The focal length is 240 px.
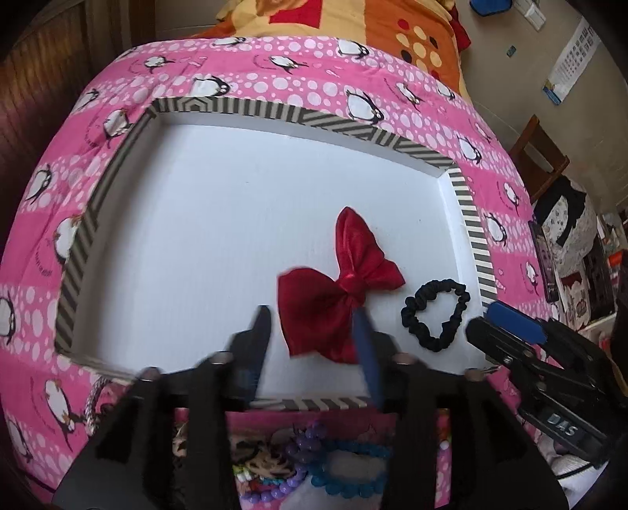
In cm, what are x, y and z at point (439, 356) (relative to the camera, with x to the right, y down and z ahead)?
(11.1, 8.5, 17.4)

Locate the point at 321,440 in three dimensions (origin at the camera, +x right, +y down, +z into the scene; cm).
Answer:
(0.6, 11.2, 11.7)

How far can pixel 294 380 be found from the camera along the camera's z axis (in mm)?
143

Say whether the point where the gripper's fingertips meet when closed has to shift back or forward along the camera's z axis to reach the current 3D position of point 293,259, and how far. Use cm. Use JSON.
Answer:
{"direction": "forward", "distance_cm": 4.4}

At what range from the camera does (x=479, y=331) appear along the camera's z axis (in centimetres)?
12.3

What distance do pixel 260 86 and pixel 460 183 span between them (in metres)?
0.258

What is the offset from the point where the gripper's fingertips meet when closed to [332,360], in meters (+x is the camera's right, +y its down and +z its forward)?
(0.014, 0.034, 0.019)

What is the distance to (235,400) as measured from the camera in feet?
0.210

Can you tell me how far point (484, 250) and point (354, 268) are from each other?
14.3 cm

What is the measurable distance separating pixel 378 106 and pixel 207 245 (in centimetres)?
27.6

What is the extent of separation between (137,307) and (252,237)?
9.9 cm

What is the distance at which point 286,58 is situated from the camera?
25.7 cm

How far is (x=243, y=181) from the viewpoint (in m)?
0.187

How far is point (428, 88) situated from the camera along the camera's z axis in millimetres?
309

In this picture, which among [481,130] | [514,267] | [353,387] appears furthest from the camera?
[481,130]

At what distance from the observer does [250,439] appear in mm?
119

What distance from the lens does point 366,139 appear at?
8.68 inches

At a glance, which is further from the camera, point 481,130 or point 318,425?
point 481,130

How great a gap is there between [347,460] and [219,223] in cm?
19.9

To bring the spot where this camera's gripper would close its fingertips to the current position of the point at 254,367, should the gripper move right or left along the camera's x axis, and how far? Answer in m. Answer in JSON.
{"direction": "left", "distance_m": 0.020}

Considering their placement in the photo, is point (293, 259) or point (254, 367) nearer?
point (254, 367)

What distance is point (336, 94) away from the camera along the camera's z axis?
0.836 feet

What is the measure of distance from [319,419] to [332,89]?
1.127ft

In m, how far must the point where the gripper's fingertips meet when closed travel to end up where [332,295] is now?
0.024

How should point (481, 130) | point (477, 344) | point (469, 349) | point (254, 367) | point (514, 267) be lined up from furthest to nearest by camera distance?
point (481, 130) → point (514, 267) → point (469, 349) → point (477, 344) → point (254, 367)

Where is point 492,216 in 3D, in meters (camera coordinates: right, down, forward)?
(0.268, -0.060, 0.280)

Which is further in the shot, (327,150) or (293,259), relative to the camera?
(327,150)
